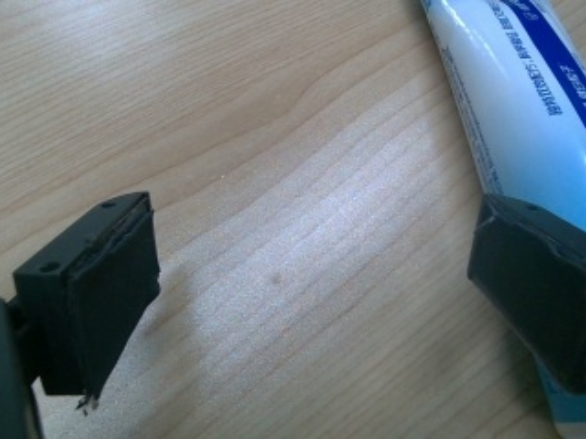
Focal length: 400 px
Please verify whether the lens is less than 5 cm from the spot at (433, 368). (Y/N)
N.
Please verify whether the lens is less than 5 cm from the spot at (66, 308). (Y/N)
N.
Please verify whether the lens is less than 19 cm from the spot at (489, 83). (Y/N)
Y.
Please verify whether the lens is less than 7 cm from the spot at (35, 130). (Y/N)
N.
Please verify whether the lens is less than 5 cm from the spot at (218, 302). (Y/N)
N.
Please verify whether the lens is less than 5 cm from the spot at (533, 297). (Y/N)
N.
